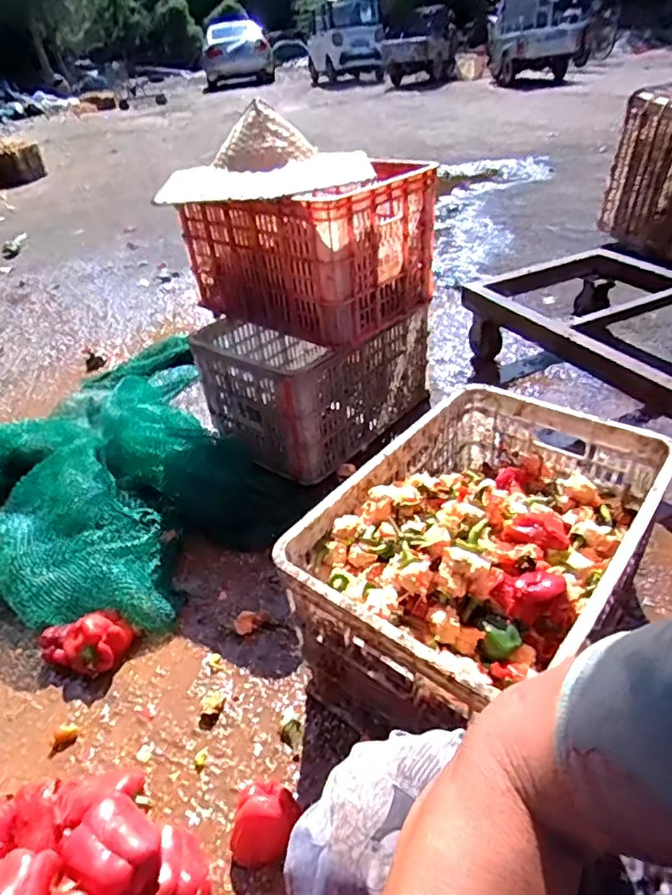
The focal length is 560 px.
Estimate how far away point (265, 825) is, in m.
0.642
